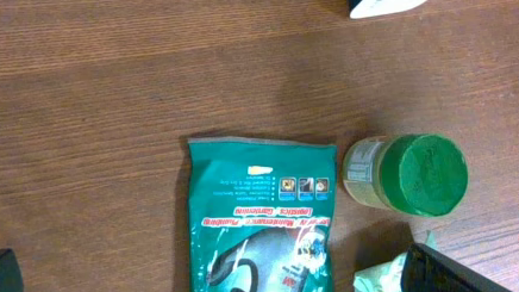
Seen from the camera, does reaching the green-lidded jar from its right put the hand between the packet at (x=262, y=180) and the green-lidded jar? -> No.
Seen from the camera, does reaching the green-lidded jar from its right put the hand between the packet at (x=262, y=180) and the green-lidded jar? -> No.
